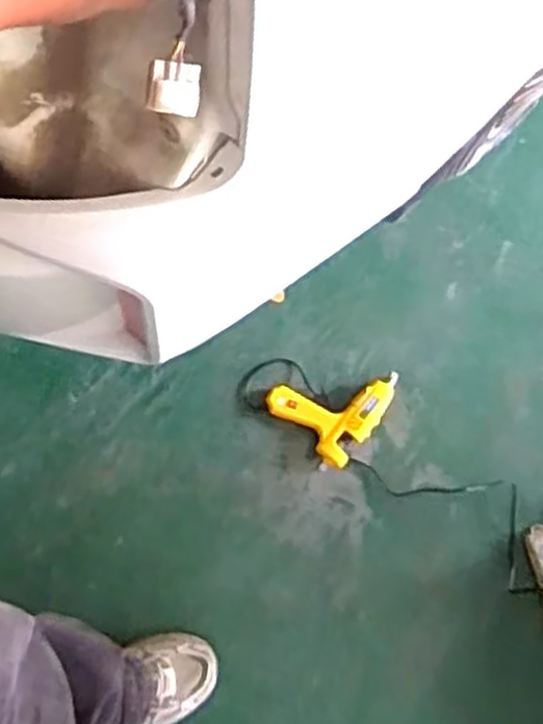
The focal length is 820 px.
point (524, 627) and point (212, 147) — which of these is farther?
point (524, 627)

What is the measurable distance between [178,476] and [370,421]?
320 millimetres

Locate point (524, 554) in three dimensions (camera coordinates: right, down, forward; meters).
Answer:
(0.378, 0.284, 1.342)

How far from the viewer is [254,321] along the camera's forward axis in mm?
1408

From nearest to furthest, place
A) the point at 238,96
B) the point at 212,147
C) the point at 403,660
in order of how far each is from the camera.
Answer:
the point at 238,96 < the point at 212,147 < the point at 403,660

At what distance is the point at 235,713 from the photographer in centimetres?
131.8

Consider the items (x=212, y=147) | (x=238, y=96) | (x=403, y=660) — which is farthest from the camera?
(x=403, y=660)

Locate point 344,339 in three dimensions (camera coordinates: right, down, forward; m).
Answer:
(0.121, -0.042, 1.406)

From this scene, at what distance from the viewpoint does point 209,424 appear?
1358 mm

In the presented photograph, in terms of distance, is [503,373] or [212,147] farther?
[503,373]

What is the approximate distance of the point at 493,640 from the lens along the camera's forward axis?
1.375 meters

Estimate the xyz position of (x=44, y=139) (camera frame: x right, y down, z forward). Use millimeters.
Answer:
(-178, -173, 607)

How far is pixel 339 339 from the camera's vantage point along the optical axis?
1.407 metres

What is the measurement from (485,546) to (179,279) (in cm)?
76.1

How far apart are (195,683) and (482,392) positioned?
2.123 feet

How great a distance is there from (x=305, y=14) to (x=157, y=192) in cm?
32.8

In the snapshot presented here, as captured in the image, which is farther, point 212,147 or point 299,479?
point 299,479

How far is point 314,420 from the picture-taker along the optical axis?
1.352m

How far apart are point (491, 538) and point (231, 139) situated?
1008mm

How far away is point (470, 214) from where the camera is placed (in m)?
1.494

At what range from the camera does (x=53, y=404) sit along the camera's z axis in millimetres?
1351

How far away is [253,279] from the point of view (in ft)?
3.120

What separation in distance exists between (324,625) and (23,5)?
112.5 centimetres
